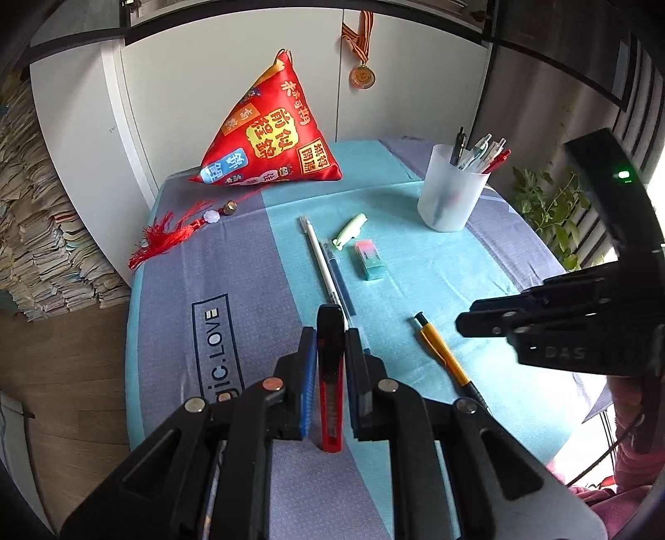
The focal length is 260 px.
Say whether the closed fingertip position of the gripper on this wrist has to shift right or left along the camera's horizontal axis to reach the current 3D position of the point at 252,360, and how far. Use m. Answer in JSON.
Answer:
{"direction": "left", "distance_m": 0.067}

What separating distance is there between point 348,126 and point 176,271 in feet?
1.960

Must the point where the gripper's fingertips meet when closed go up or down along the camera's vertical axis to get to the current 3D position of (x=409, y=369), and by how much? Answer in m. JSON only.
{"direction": "down", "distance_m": 0.047}

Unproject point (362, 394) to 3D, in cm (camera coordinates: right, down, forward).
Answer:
(0.9, 4.0, 7.5)

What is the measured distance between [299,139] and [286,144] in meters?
0.020

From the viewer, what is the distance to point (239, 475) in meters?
0.042

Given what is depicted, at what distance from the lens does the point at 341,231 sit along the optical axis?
0.917 feet

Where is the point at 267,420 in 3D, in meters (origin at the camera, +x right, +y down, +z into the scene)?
(-0.020, 0.044, 0.064)

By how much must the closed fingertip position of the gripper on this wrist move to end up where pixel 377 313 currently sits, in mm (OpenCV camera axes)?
(41, 4, 100)

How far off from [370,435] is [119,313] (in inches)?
44.25

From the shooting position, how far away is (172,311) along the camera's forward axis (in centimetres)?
21.4

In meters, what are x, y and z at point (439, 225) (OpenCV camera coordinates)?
(0.134, -0.058, 0.302)

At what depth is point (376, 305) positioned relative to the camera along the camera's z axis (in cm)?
23.6

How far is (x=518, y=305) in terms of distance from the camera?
142 millimetres

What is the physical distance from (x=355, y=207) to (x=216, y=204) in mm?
191

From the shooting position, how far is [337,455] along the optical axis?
15.1cm

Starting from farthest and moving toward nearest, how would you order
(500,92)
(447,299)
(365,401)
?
(500,92)
(447,299)
(365,401)

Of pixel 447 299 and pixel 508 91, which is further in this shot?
pixel 508 91

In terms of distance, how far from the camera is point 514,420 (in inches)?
6.26

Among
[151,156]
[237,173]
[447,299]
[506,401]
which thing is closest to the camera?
[506,401]

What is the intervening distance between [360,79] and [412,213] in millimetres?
452

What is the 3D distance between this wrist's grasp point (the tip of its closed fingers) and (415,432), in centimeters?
7.7

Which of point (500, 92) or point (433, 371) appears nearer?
point (433, 371)

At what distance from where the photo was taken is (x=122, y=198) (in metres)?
0.460

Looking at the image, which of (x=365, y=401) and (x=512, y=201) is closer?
(x=365, y=401)

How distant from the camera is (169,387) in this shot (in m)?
0.168
